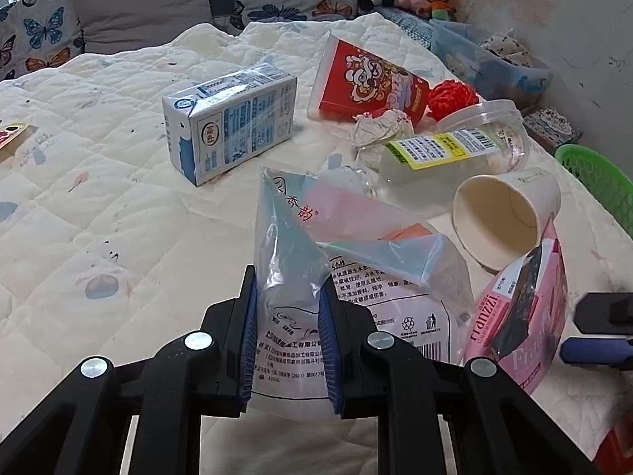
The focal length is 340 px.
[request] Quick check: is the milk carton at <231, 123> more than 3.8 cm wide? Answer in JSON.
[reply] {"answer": true}
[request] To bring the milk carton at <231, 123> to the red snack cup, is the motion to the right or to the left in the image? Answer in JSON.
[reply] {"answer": "right"}
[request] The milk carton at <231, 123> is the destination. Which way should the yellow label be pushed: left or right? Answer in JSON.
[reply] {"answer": "left"}
